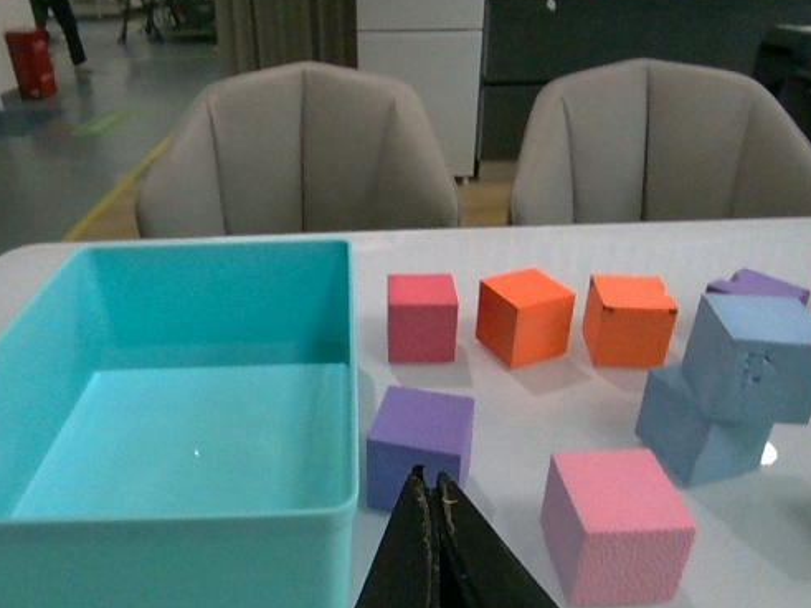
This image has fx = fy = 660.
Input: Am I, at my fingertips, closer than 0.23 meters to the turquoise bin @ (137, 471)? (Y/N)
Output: N
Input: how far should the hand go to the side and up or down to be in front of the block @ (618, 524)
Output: right: 0.126 meters, down: 0.179 meters
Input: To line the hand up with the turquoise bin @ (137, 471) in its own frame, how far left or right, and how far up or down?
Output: left: 0.160 meters, down: 0.251 meters
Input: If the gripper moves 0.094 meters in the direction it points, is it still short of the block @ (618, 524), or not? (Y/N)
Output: Y
